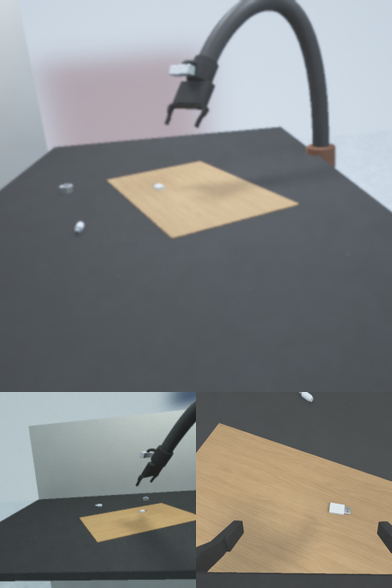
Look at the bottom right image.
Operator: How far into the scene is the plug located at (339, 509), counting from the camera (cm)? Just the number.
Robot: 27.2
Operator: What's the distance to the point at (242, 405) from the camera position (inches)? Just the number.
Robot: 15.6
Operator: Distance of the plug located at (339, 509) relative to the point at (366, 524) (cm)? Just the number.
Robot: 5.5
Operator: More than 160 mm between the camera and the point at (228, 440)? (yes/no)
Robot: Yes.
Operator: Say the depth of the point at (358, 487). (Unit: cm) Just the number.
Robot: 29.3
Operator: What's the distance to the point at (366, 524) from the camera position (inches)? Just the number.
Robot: 10.5
